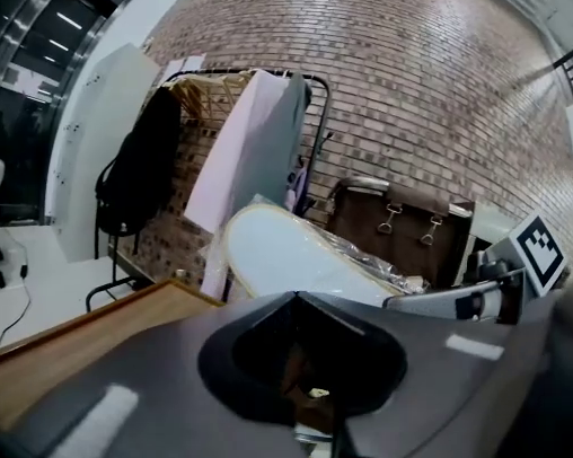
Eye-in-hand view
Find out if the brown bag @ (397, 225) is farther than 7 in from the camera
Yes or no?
yes
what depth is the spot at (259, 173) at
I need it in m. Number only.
0.392
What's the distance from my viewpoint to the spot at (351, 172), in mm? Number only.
794
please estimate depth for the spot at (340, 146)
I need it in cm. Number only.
79.0
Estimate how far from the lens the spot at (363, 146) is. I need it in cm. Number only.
76.5
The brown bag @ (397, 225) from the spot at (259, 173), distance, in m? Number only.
0.333
